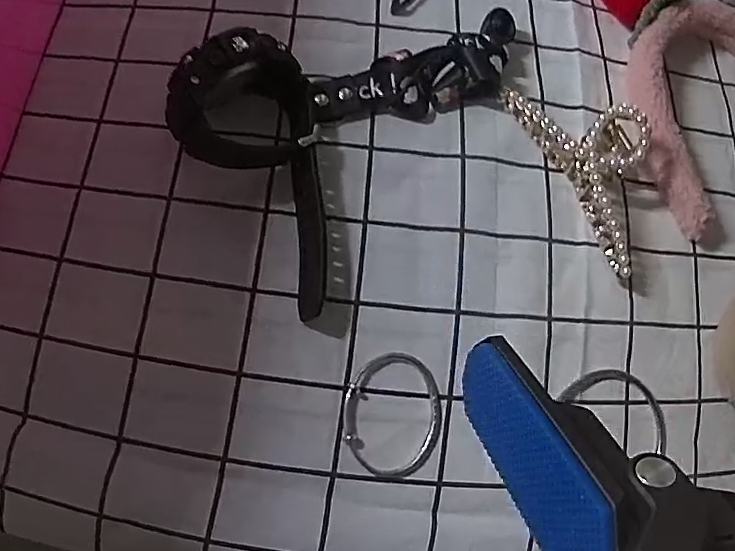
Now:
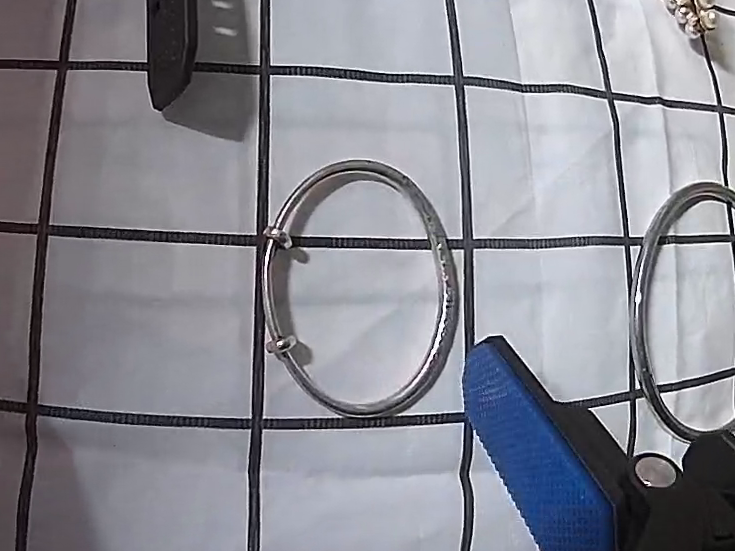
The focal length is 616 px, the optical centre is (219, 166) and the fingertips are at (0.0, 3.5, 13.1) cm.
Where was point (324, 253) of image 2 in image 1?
[376, 397]
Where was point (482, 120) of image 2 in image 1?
[467, 333]
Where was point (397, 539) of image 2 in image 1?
[396, 539]
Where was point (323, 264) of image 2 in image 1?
[374, 402]
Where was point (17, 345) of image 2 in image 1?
[219, 429]
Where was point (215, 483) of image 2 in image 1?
[307, 502]
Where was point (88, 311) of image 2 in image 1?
[257, 415]
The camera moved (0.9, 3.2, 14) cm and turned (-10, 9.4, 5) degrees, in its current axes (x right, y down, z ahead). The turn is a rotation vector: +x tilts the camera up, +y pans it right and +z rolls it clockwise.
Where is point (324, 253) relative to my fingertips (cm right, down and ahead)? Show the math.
In image 1: (376, 397)
Lens distortion: too large to triangulate
Depth by eye: about 12.9 cm
Right of the camera = (x - centre x) * depth / focal length = (324 - 219) * 12.9 / 616 = 2.2 cm
Down from the camera = (y - centre y) * depth / focal length = (253 - 166) * 12.9 / 616 = 1.8 cm
From the fingertips = (right, down, depth) - fingertips = (2.2, 1.8, 12.9) - (0.0, 3.5, 13.1) = (2.2, -1.7, -0.2) cm
Between the fingers? maybe
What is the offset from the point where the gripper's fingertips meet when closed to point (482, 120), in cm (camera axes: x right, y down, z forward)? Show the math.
In image 1: (467, 333)
Lens distortion: too large to triangulate
Depth by eye: about 13.8 cm
Right of the camera: about 6.3 cm
Down from the camera: about -1.1 cm
From the fingertips = (right, down, depth) - fingertips = (6.3, -1.1, 13.8) - (0.0, 3.5, 13.1) = (6.3, -4.6, 0.7) cm
Between the fingers? no
